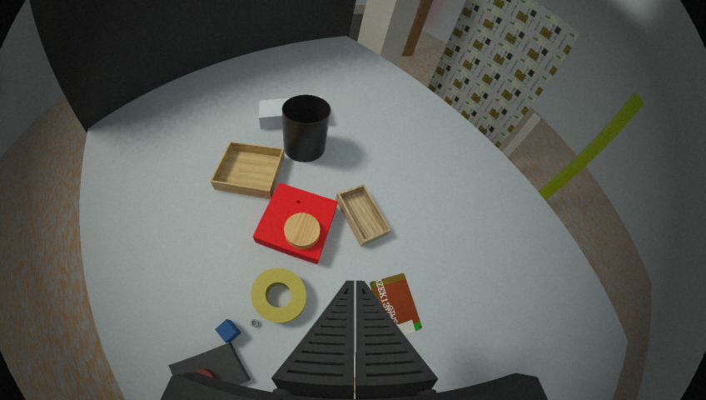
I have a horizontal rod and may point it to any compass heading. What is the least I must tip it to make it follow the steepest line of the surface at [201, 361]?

0°.

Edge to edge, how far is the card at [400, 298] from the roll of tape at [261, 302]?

9 cm.

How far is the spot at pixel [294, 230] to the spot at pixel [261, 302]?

10 cm.

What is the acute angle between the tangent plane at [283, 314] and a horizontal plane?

0°.

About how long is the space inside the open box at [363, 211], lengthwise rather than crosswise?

8 cm.

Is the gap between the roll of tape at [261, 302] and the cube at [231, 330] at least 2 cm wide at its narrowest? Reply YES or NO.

YES.

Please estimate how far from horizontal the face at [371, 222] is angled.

0°.

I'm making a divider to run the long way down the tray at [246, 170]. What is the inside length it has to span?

9 cm.

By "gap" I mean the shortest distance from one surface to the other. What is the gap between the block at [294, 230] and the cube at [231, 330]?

11 cm.

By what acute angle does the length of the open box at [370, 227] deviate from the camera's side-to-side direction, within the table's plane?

63°.

